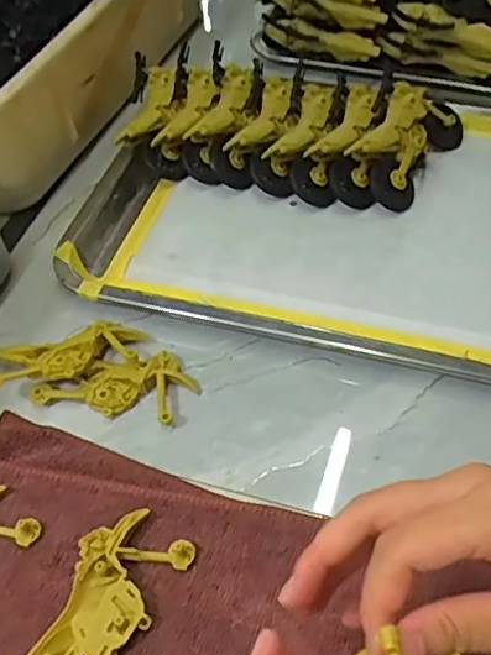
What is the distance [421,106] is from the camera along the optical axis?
0.512 metres

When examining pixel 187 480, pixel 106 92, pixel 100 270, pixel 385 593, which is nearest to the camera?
pixel 385 593

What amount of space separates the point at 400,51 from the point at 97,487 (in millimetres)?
414

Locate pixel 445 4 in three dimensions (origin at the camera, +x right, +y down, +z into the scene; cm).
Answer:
(15.7, -25.1, 55.0)

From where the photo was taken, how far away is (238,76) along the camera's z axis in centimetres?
53.5

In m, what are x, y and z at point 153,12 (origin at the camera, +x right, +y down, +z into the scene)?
(-0.073, -0.254, 0.578)

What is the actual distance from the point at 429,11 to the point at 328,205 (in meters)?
0.174

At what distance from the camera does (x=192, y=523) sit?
1.184 feet

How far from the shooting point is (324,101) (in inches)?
20.41

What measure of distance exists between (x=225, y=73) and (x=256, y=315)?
21.0cm

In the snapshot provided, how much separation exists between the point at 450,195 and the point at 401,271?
80 mm

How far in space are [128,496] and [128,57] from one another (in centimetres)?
36.2

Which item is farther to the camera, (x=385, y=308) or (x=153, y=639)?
(x=385, y=308)

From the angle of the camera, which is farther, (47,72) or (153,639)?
(47,72)

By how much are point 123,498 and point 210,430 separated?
0.065 m

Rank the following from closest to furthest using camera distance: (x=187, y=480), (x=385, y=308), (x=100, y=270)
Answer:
(x=187, y=480)
(x=385, y=308)
(x=100, y=270)

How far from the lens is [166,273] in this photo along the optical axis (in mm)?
482

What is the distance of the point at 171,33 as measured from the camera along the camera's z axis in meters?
0.618

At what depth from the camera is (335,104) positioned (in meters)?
0.517

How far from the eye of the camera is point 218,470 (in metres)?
0.388

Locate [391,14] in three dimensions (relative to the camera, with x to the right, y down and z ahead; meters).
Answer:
(0.113, -0.240, 0.543)

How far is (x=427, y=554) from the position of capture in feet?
0.739

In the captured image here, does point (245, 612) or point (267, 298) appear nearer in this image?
point (245, 612)
